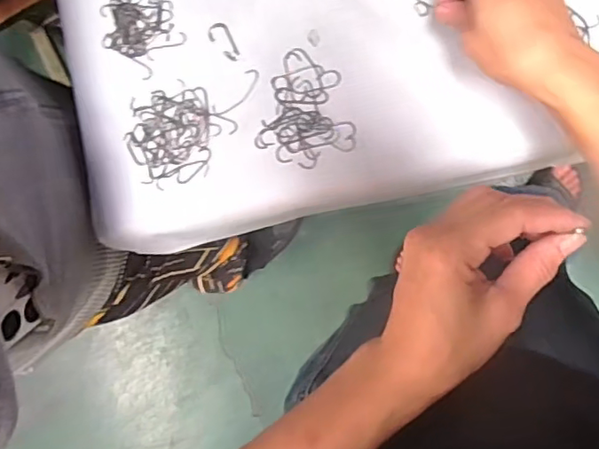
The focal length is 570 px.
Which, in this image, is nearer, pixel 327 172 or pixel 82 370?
pixel 327 172

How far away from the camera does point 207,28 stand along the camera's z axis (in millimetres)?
475

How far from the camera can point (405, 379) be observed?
288 millimetres

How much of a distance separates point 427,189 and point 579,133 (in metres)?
0.157

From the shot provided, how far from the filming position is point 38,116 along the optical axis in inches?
18.68

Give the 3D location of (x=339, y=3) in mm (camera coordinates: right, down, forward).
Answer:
(33, -184, 451)

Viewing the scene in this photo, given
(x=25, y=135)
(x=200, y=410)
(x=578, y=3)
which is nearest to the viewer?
(x=578, y=3)

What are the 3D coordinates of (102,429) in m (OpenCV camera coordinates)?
(-0.445, 0.462, 1.389)

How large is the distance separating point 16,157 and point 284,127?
0.672 ft

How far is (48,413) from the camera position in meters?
1.387

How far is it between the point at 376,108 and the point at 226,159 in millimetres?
132

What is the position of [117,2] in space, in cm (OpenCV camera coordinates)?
(-15.9, -19.6, 49.2)

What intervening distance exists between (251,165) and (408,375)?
240mm

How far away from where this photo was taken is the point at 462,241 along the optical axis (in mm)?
271

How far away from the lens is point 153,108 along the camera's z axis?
19.23 inches

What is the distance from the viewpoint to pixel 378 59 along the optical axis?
1.470 ft

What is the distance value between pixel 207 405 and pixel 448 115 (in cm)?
105.8

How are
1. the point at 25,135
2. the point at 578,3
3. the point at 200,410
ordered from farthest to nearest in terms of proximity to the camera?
the point at 200,410, the point at 25,135, the point at 578,3

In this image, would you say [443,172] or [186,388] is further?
[186,388]

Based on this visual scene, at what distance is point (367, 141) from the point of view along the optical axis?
1.475 ft

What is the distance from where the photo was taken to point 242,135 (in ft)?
1.552

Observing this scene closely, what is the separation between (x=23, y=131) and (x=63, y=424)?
1127 millimetres

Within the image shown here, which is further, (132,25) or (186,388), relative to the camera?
(186,388)
